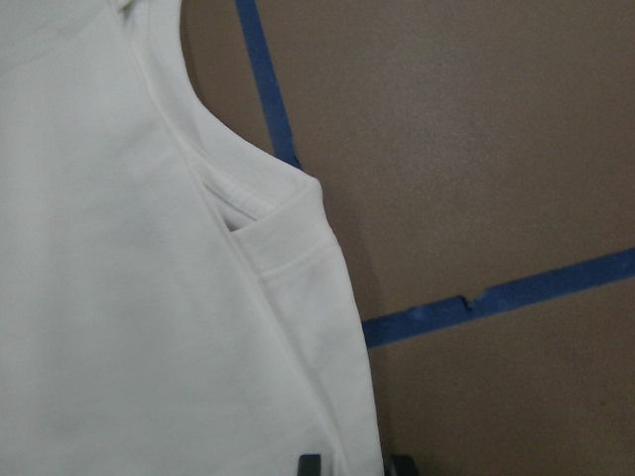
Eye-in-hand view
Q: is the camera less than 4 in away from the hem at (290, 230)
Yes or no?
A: no
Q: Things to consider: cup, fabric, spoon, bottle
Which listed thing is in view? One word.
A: Fabric
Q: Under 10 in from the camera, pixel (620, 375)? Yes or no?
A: yes
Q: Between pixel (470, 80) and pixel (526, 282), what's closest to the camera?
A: pixel (526, 282)
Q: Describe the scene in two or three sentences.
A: A piece of white fabric with folded, stitched edges lies across the left side of a brown surface. Blue strips run along the surface beside and beneath it. The dark tips of what look like gripper fingers show at the bottom edge.
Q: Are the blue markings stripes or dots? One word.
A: Stripes
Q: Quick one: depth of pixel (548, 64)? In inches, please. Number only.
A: 7.9
